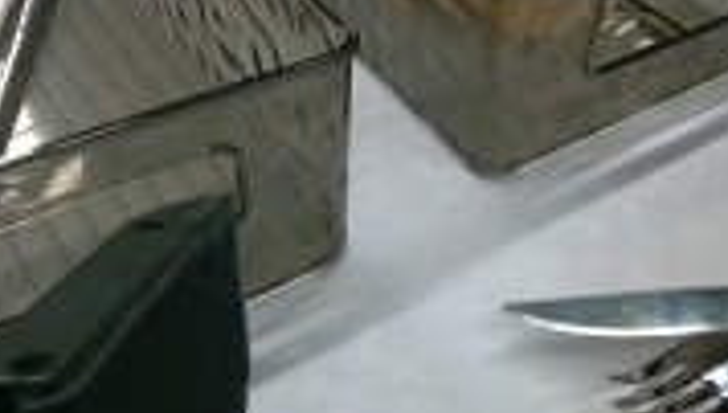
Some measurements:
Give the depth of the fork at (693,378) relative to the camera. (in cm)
23.3 cm

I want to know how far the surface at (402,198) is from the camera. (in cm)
28.5 cm

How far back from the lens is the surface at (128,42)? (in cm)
33.4 cm

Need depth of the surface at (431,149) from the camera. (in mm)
301 mm

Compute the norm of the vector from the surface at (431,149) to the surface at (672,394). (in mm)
116 mm

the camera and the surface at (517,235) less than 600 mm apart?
Yes

